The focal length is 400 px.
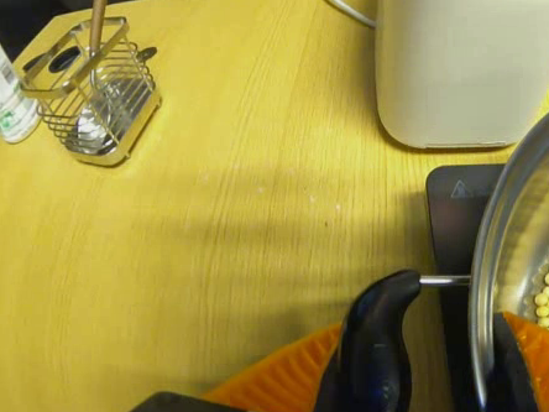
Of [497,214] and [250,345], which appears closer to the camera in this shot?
[497,214]

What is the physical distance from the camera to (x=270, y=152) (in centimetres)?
32.3

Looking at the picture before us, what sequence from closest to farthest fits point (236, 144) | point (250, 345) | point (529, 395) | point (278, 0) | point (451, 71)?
point (529, 395) < point (451, 71) < point (250, 345) < point (236, 144) < point (278, 0)

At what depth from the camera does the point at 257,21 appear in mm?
435

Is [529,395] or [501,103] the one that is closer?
[529,395]

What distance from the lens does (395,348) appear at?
117mm

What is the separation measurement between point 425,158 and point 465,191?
9.0 cm

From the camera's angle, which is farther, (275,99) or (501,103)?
(275,99)

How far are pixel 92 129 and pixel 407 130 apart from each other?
27.2 cm

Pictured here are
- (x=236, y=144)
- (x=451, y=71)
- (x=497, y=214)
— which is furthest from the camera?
(x=236, y=144)

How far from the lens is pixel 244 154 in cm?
32.8

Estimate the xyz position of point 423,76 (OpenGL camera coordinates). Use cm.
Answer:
(9.0, 9.2, -22.1)

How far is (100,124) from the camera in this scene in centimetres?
32.0

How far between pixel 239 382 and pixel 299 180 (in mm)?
215

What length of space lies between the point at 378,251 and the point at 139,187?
0.678 feet

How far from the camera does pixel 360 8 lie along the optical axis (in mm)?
414

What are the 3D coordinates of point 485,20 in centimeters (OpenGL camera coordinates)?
(10.9, 11.5, -16.9)

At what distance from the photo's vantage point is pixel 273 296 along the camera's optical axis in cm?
25.9

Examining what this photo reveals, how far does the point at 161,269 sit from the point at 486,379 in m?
0.24

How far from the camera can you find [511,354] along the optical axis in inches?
3.83

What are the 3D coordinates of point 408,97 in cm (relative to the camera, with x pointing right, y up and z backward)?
(8.8, 8.3, -24.3)

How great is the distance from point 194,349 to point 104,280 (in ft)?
0.32

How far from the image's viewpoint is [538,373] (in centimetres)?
8.6
